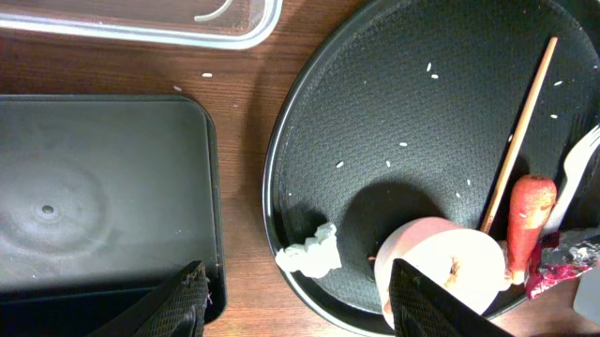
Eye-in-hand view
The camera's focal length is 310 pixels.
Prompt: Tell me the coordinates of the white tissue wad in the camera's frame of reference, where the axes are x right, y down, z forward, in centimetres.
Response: [0.9, 7.5, 25.8]

